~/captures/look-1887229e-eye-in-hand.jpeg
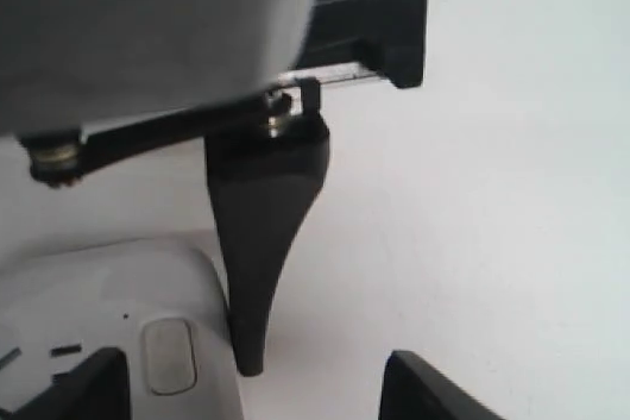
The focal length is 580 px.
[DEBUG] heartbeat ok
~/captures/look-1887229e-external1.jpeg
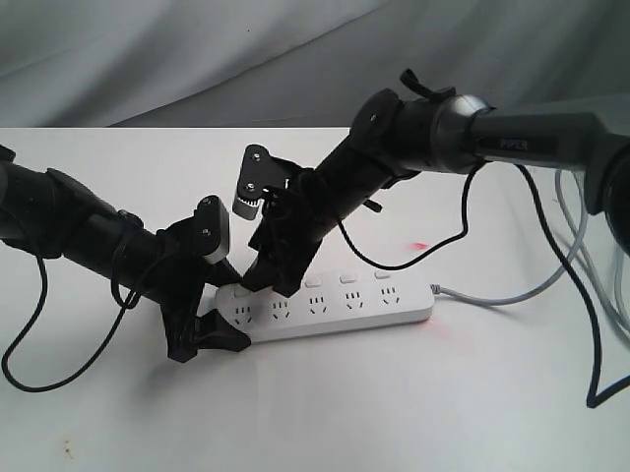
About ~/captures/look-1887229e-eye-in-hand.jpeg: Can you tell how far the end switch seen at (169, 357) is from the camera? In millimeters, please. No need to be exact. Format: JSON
{"result_mm": 150}
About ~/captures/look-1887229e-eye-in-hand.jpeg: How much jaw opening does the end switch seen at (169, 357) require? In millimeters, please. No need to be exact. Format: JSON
{"result_mm": 13}
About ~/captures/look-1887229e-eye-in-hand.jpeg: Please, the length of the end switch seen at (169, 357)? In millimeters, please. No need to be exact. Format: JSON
{"result_mm": 19}
